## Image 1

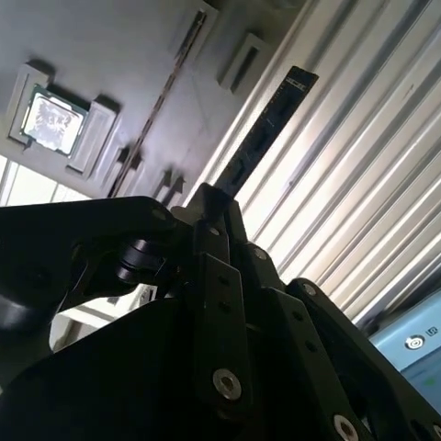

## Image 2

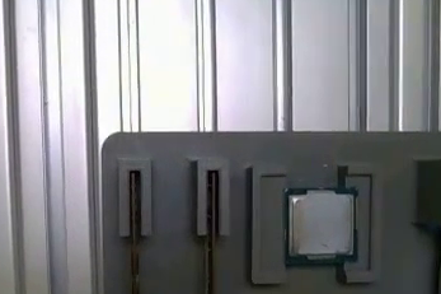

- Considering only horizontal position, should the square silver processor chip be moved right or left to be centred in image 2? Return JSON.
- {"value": "left"}
